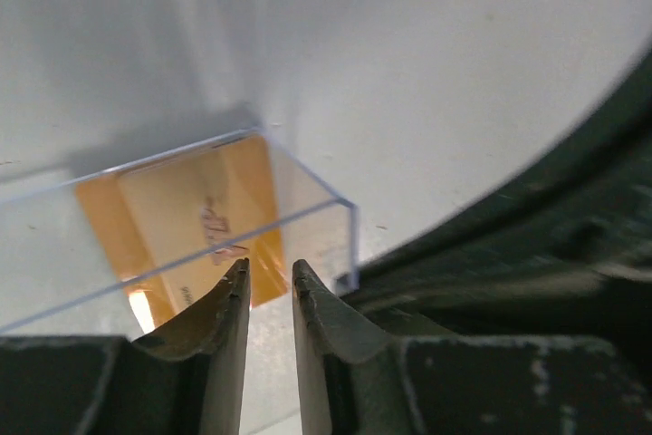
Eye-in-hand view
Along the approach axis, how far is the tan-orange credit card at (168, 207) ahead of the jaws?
0.8 inches
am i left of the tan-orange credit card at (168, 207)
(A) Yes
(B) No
B
